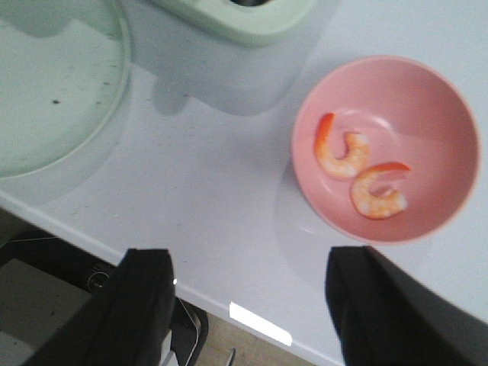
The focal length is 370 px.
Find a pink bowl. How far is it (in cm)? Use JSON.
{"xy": [392, 99], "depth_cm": 30.4}
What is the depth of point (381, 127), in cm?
31.7
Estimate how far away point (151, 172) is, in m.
0.303
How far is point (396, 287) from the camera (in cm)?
8.3
